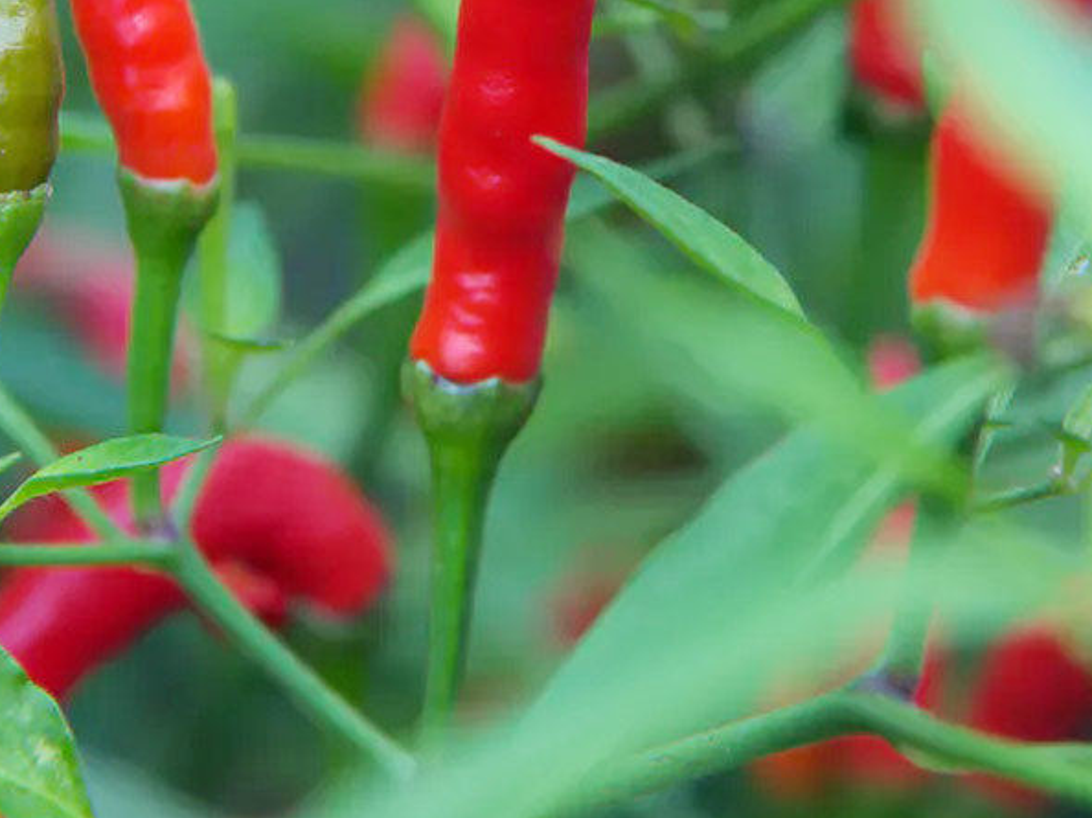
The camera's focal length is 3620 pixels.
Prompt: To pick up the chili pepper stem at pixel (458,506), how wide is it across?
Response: Around 3 mm

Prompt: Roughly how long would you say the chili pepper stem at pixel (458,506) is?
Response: Around 21 mm

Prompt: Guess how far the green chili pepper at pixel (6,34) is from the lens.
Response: Around 200 mm

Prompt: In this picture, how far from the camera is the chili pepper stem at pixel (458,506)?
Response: Around 215 mm

